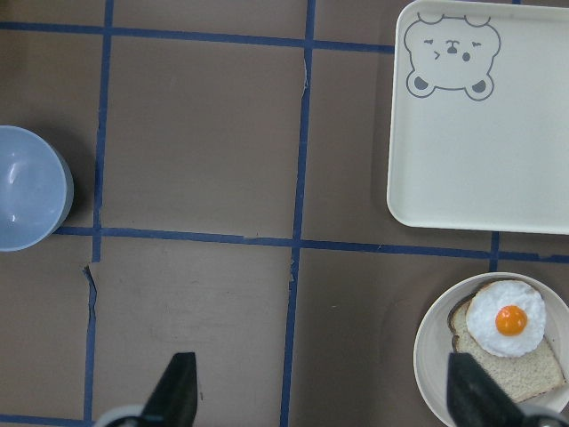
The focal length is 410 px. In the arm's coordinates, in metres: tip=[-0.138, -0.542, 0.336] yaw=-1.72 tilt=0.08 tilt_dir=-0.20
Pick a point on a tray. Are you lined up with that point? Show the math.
Tray: pixel (478, 144)
Spot straight below the gripper: (296, 256)
Gap right in the image ≈ 0.221 m
Gap up in the image ≈ 0.131 m
Image right, in the arm's axes = (cos(yaw), sin(yaw)) = (cos(-1.72), sin(-1.72)) = (-0.149, -0.989)
Image up, in the arm's axes = (-sin(yaw), cos(yaw)) = (0.989, -0.149)
Move = gap right · image right + gap up · image up = 0.221 · (-0.149, -0.989) + 0.131 · (0.989, -0.149) = (0.097, -0.238) m
New position = tip + move = (-0.138, -0.542) + (0.097, -0.238) = (-0.041, -0.780) m
Length of the move = √(0.097² + (-0.238)²) = 0.257 m
Lined up (within 0.02 m)? 0.257 ≥ 0.02, so no
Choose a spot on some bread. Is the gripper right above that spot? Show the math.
Bread: pixel (528, 375)
Spot straight below the gripper: (296, 256)
Gap right in the image ≈ 0.270 m
Gap up in the image ≈ -0.142 m
Image right, in the arm's axes = (cos(yaw), sin(yaw)) = (cos(-1.72), sin(-1.72)) = (-0.149, -0.989)
Image up, in the arm's axes = (-sin(yaw), cos(yaw)) = (0.989, -0.149)
Move = gap right · image right + gap up · image up = 0.270 · (-0.149, -0.989) + (-0.142) · (0.989, -0.149) = (-0.181, -0.246) m
New position = tip + move = (-0.138, -0.542) + (-0.181, -0.246) = (-0.319, -0.788) m
Length of the move = √((-0.181)² + (-0.246)²) = 0.305 m
Lined up (within 0.02 m)? 0.305 ≥ 0.02, so no
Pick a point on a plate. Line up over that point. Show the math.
Plate: pixel (433, 338)
Spot straight below the gripper: (296, 256)
Gap right in the image ≈ 0.164 m
Gap up in the image ≈ -0.102 m
Image right, in the arm's axes = (cos(yaw), sin(yaw)) = (cos(-1.72), sin(-1.72)) = (-0.149, -0.989)
Image up, in the arm's axes = (-sin(yaw), cos(yaw)) = (0.989, -0.149)
Move = gap right · image right + gap up · image up = 0.164 · (-0.149, -0.989) + (-0.102) · (0.989, -0.149) = (-0.125, -0.147) m
New position = tip + move = (-0.138, -0.542) + (-0.125, -0.147) = (-0.263, -0.689) m
Length of the move = √((-0.125)² + (-0.147)²) = 0.193 m
Lined up before the move (within 0.02 m)? 0.193 ≥ 0.02, so no
